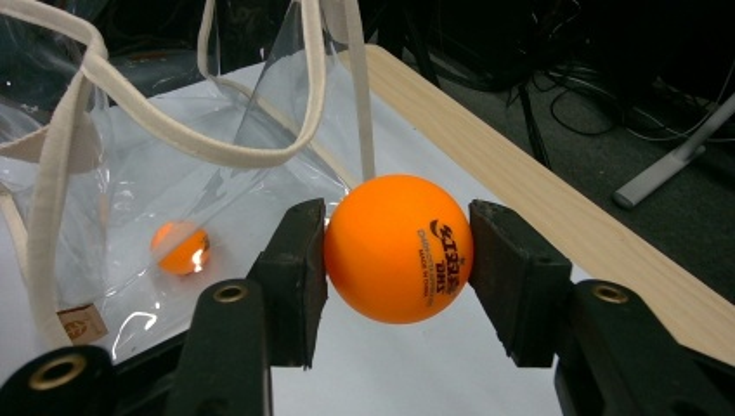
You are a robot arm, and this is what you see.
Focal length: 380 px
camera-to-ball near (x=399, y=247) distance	0.08 meters.
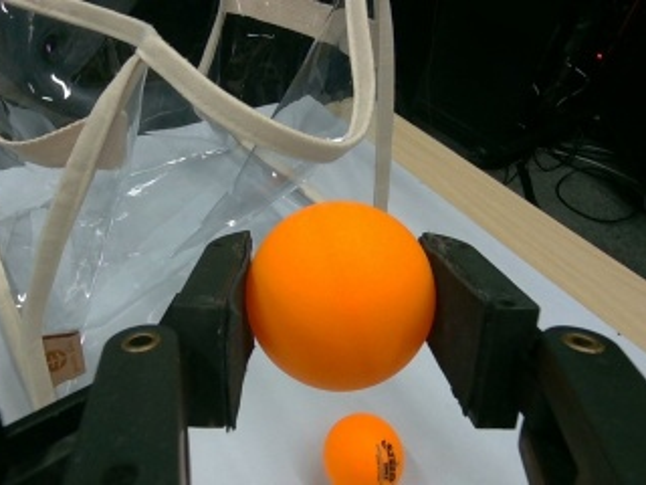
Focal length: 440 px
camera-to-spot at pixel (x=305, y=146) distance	0.15 meters.
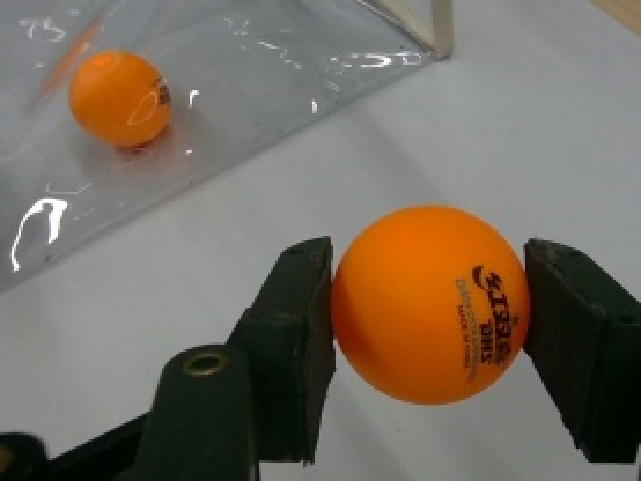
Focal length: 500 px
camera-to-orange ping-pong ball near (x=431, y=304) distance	0.07 meters.
